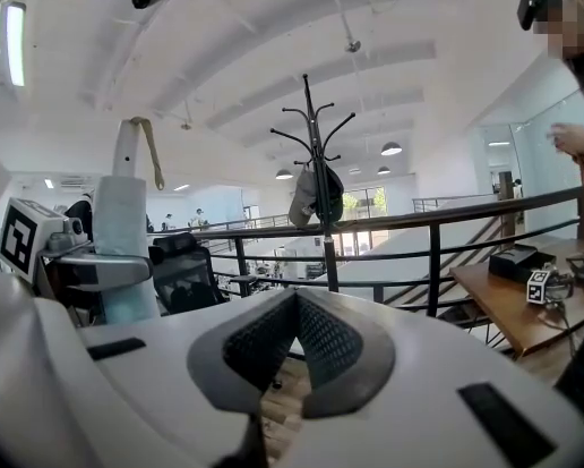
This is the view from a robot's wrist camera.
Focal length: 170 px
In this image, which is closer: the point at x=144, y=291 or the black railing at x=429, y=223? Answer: The point at x=144, y=291.
